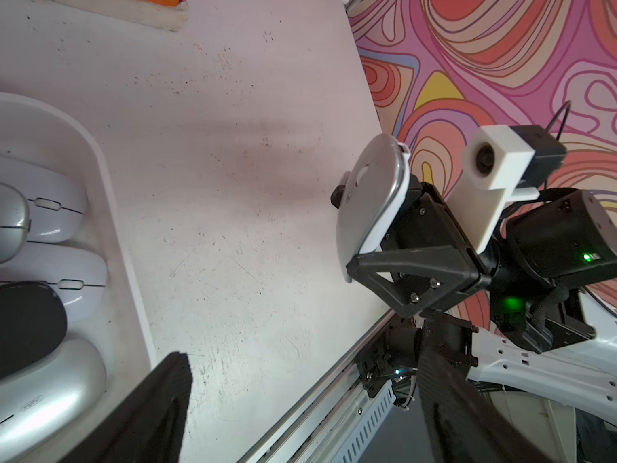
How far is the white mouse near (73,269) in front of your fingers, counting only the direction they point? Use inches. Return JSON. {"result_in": 4.5}
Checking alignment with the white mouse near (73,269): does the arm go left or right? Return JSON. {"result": "left"}
